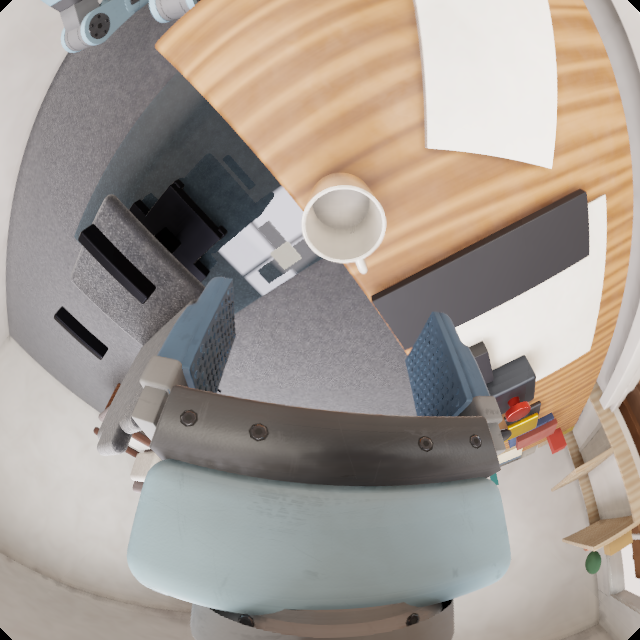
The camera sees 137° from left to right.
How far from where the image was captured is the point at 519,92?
0.191m

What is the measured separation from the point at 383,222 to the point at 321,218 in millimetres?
116

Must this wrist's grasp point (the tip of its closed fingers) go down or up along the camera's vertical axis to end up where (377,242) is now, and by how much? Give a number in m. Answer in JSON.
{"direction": "up", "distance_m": 0.087}

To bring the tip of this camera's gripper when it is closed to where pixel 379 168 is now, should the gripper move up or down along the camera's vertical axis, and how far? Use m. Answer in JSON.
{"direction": "up", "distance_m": 0.201}

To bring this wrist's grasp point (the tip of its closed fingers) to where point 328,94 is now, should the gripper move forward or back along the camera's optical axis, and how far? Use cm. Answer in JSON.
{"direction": "forward", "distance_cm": 11.3}

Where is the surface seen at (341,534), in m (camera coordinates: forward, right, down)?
(0.042, 0.004, 0.044)

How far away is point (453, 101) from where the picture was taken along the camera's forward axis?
22.4cm

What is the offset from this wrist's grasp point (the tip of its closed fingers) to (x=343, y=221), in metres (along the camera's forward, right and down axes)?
(0.224, 0.028, -0.139)

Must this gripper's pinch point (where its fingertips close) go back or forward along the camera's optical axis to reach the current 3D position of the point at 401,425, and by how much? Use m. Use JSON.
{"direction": "back", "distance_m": 0.065}

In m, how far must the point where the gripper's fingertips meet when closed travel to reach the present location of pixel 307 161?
0.272

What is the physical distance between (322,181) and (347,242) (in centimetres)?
8.4

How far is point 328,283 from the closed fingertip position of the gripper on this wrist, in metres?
1.216

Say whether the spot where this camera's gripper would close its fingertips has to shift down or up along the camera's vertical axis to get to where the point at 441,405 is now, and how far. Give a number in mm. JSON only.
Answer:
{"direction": "down", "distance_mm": 33}

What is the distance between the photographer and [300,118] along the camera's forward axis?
0.267 meters

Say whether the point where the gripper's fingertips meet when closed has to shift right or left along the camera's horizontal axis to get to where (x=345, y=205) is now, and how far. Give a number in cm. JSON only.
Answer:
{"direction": "right", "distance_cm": 3.0}

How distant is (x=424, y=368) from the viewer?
0.121m

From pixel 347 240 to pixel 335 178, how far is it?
0.084 meters

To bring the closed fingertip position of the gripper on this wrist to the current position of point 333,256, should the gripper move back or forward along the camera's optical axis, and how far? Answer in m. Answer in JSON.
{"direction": "forward", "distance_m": 0.169}

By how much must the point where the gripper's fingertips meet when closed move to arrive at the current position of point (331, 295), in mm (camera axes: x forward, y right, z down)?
(1249, 55, -129)

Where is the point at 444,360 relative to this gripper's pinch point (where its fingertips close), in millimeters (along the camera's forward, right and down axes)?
(-27, 48, 15)
